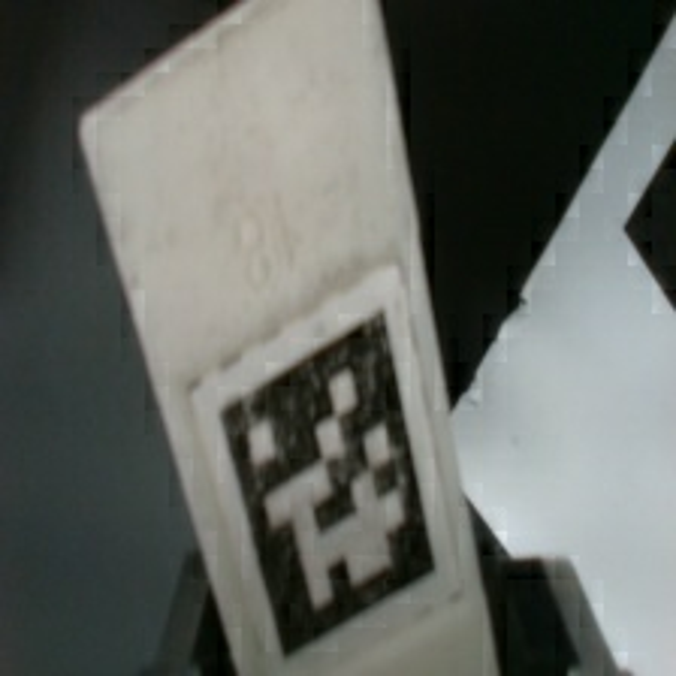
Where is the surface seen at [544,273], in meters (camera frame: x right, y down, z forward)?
(0.047, -0.008, 0.111)

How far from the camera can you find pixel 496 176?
108 mm

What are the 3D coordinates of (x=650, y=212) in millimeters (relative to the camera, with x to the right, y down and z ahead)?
(68, -15, 106)

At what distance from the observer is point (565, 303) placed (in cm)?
11.2

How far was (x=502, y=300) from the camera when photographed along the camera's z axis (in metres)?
0.113

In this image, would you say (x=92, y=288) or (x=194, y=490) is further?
(x=92, y=288)

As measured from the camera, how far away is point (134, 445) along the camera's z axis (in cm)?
13.0

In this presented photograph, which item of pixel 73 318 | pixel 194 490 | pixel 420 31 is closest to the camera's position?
pixel 194 490

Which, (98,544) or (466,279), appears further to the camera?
(98,544)

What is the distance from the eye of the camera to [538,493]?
0.397 feet

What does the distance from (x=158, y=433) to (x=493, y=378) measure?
3.45 inches

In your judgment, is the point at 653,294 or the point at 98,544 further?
the point at 98,544

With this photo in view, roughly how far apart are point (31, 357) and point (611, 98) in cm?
14.6

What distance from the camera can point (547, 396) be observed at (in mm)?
116

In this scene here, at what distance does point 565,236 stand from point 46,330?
0.130m

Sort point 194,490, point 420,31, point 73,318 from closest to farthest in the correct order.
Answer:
point 194,490, point 420,31, point 73,318

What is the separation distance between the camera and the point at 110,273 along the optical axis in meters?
0.121

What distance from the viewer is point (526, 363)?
4.53 inches

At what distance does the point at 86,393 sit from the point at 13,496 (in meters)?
0.032

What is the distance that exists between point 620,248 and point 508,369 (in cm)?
2.8

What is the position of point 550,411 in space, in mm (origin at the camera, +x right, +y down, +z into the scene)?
(51, 11, 117)

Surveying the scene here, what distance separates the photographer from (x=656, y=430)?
11.5 centimetres
